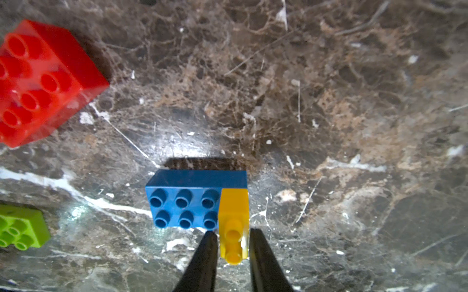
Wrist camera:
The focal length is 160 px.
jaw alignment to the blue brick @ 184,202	3 centimeters to the left; 1 centimeter up
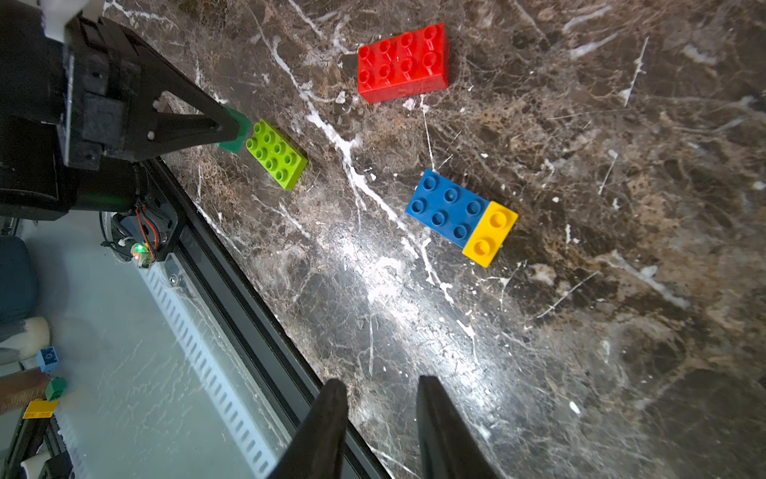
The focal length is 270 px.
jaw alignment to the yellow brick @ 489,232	6 centimeters to the right; 2 centimeters up
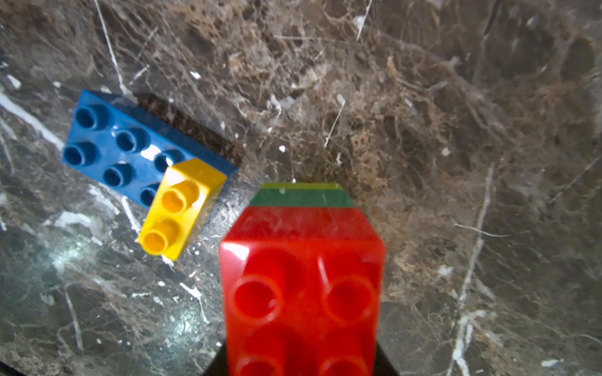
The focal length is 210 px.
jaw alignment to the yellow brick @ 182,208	4 centimeters to the left; 5 centimeters up
